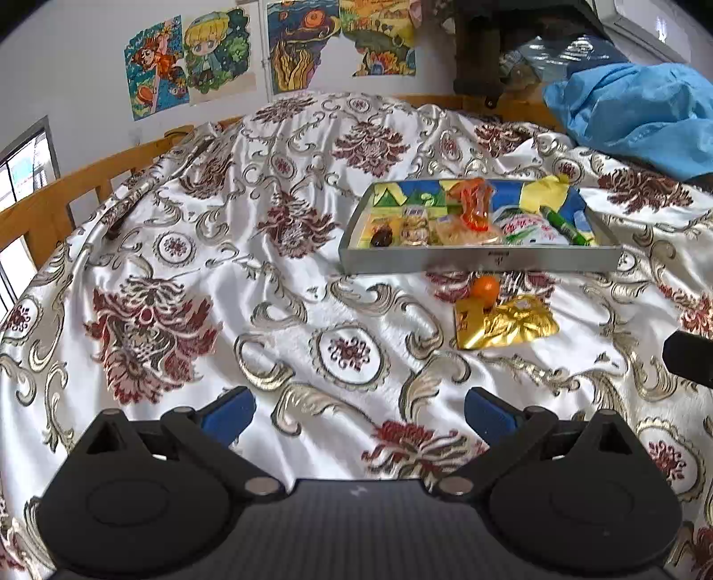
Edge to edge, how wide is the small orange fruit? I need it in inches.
1.1
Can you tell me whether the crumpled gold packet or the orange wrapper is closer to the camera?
crumpled gold packet
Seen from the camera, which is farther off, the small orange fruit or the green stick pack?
green stick pack
